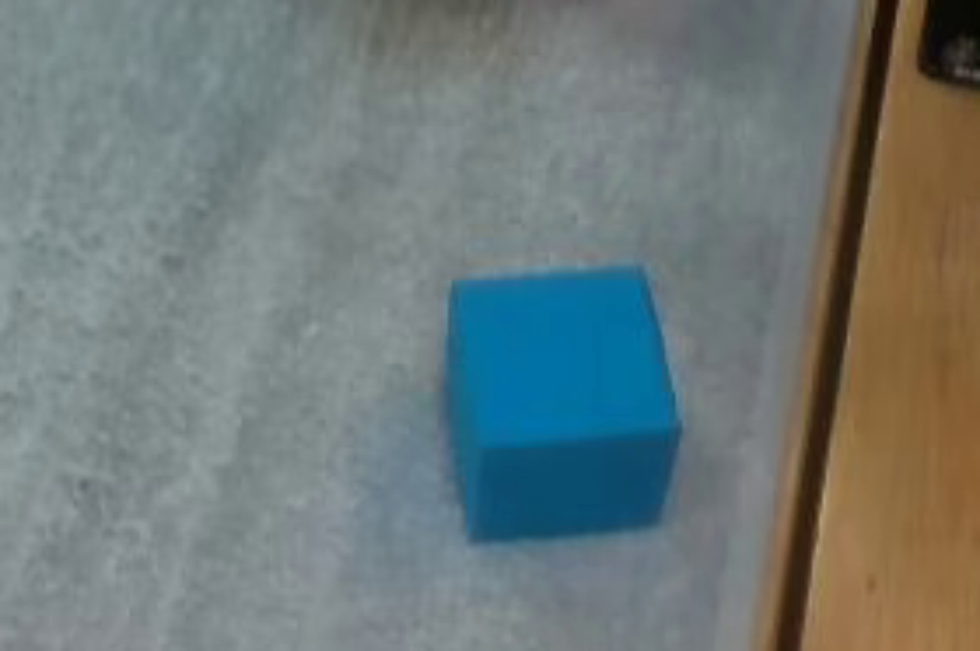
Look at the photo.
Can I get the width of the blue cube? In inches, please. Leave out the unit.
1.8
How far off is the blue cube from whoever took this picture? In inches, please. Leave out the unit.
16.6
